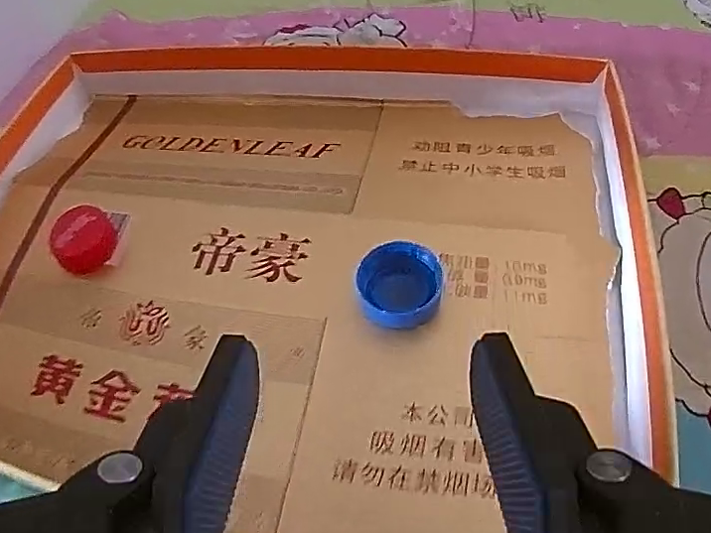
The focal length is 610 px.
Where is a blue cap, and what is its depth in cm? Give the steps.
Pixel: (400, 283)
Endpoints: (355, 285), (444, 285)
Span in pixels = 444 − 355 = 89 px
Actual span ≈ 3.2 cm
Distance = focal length × actual span ÷ span in pixels = 610 × 3.2 ÷ 89 = 21.9 cm
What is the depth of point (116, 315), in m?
0.226
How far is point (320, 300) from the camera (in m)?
0.224
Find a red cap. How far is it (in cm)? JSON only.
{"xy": [81, 237], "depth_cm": 23.8}
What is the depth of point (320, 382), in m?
0.203
